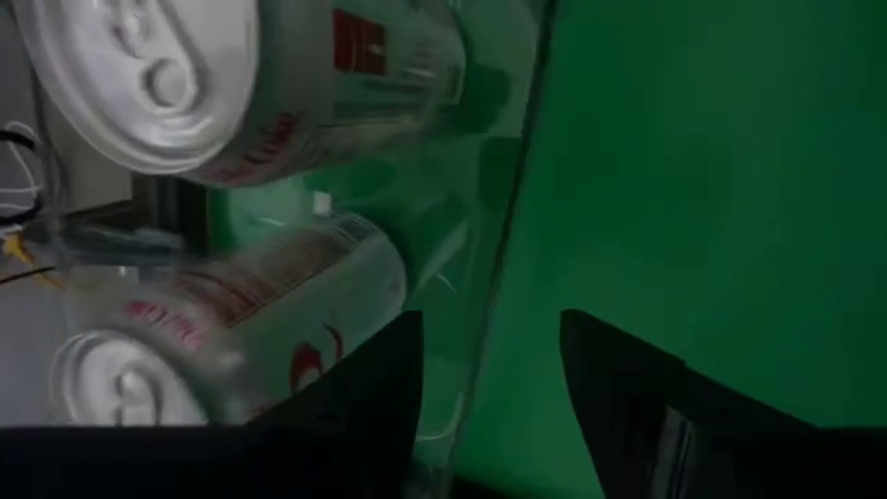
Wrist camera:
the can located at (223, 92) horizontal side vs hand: left
